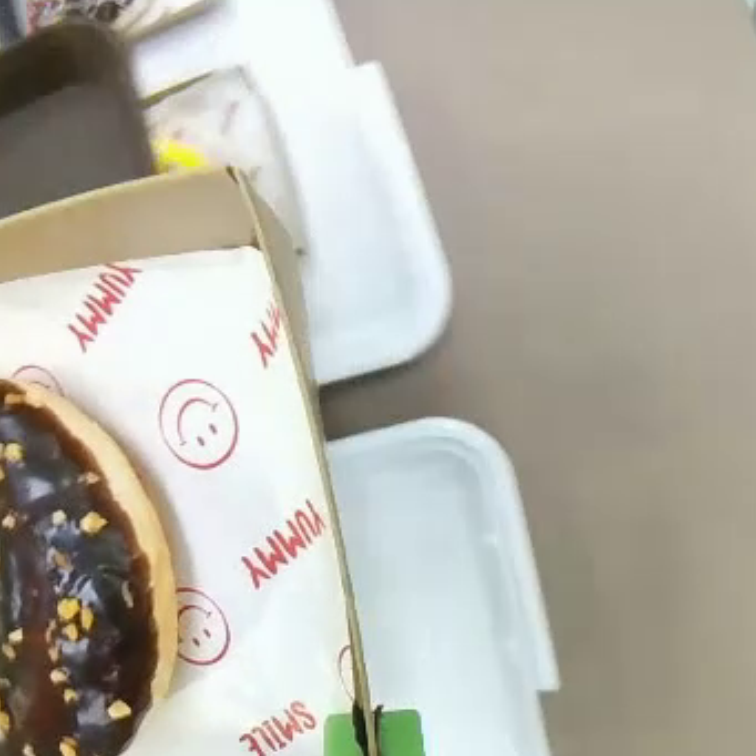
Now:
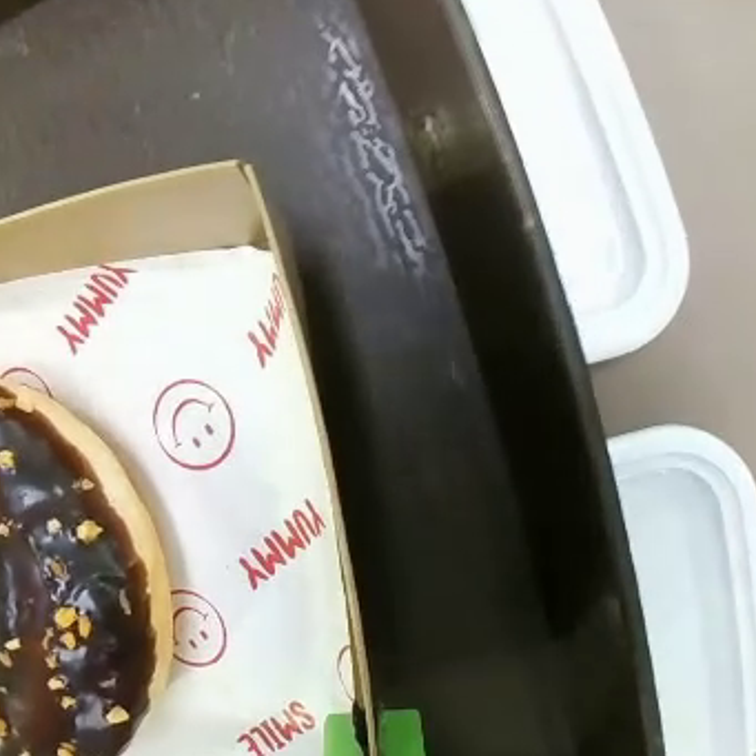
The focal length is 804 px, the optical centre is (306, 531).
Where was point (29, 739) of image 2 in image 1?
moved
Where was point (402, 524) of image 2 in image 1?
hidden
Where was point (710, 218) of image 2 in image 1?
[476, 257]
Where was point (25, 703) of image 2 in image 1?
moved
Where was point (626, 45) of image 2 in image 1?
[416, 128]
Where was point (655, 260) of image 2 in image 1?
[420, 289]
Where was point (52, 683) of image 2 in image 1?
moved
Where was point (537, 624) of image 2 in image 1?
hidden
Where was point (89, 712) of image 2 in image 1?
moved
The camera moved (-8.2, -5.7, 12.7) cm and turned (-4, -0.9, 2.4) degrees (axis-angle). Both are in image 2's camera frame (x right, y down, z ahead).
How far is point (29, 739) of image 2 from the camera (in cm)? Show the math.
Match in image 1: it moved, so can't triangulate
Estimated depth ~ 14.3 cm
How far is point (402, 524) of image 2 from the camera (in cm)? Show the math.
Match in image 1: hidden, so can't triangulate
Estimated depth ~ 15.8 cm
